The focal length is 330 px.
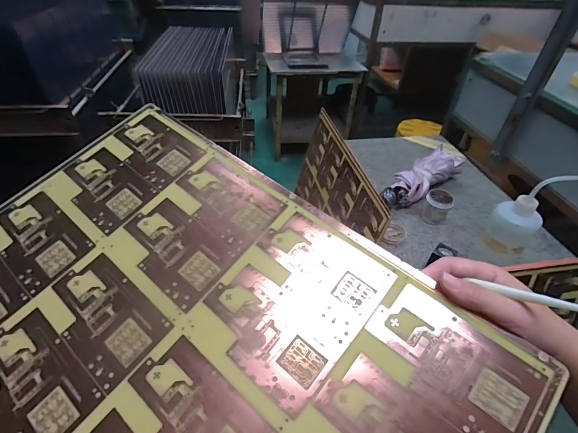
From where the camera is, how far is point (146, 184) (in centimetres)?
37.2

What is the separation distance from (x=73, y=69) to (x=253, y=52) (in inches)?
57.28

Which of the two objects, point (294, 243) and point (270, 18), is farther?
point (270, 18)

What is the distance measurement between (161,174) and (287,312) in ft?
0.70

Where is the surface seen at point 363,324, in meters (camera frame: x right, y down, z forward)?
(0.061, 0.088, 0.270)

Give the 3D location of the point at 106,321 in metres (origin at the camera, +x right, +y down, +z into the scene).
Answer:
(-0.162, 0.094, 0.297)

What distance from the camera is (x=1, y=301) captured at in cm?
31.2

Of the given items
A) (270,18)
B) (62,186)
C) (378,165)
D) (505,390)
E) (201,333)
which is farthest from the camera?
(270,18)

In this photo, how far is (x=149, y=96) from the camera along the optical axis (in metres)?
0.95

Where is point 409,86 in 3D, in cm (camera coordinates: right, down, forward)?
(82.1, -88.3, 226.0)

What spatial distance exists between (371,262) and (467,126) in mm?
898

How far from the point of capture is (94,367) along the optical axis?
0.903ft

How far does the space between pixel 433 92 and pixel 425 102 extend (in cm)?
10.7

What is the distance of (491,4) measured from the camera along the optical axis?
4.942 feet

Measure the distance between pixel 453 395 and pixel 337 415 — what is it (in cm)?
8.5

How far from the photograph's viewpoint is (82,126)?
0.92m

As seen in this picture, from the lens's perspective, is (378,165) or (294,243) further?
(378,165)

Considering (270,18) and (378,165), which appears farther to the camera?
(270,18)

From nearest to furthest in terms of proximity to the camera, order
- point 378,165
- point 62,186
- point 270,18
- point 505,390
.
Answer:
1. point 505,390
2. point 62,186
3. point 378,165
4. point 270,18

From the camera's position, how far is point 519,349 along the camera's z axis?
0.25 metres

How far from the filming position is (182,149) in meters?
0.40

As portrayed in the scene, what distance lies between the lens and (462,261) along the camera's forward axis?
0.936 feet

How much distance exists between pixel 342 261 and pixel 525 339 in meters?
0.15
